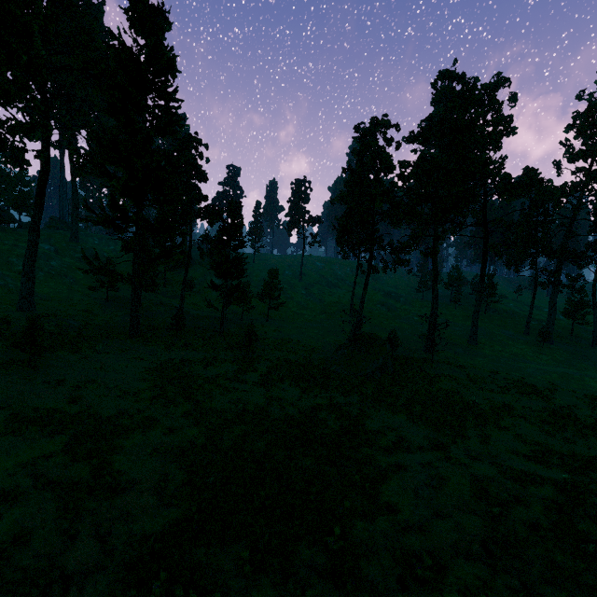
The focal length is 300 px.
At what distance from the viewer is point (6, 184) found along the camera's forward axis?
6894 cm

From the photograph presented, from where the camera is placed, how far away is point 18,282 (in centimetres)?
4012

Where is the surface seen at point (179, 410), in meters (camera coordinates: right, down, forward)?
(-7.18, 6.78, 18.02)

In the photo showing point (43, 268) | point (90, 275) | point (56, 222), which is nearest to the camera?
point (43, 268)

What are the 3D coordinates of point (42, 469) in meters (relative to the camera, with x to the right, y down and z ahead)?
(-10.18, 6.81, 11.87)

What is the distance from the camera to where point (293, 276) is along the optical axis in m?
76.9

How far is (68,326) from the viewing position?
29.4m

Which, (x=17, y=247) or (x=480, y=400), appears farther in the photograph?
(x=17, y=247)

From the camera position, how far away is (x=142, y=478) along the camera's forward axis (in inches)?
479

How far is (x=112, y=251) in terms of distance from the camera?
66000 millimetres

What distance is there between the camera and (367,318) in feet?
185

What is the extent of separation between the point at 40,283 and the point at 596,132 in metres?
83.8

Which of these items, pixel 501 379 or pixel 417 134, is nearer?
pixel 501 379

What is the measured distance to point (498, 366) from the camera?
115 ft

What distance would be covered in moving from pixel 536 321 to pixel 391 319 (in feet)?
99.4

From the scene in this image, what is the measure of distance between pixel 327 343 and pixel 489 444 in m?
24.1

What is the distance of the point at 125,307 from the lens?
134 ft

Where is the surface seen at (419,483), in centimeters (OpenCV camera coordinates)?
(502, 769, 1240)

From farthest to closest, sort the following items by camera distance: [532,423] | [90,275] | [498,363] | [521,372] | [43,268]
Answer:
1. [90,275]
2. [43,268]
3. [498,363]
4. [521,372]
5. [532,423]

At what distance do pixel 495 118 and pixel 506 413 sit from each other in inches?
1555

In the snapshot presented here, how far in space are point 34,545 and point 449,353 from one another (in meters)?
42.0

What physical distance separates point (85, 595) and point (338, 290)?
68.4m

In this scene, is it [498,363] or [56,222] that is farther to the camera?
[56,222]
